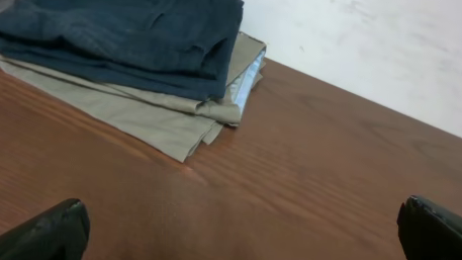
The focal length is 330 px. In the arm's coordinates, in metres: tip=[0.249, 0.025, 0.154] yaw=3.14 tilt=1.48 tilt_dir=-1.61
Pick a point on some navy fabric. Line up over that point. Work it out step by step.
Navy fabric: pixel (126, 21)
Spot straight below the gripper: below the image
Offset right in the image ≈ -0.121 m
Offset up in the image ≈ 0.335 m
Image right, in the arm's axes = (cos(yaw), sin(yaw)) = (cos(3.14), sin(3.14)) = (-1.000, 0.002)
Image up, in the arm's axes = (-sin(yaw), cos(yaw)) = (-0.002, -1.000)
Move = offset right × image right + offset up × image up = -0.121 × (-1.000, 0.002) + 0.335 × (-0.002, -1.000) = (0.120, -0.335) m
Target = tip + move = (0.249, 0.025) + (0.120, -0.335) = (0.369, -0.310) m
Length of the move = √(0.120² + (-0.335)²) = 0.356 m
Lined up to begin with (within 0.02 m)? 0.356 ≥ 0.02, so no
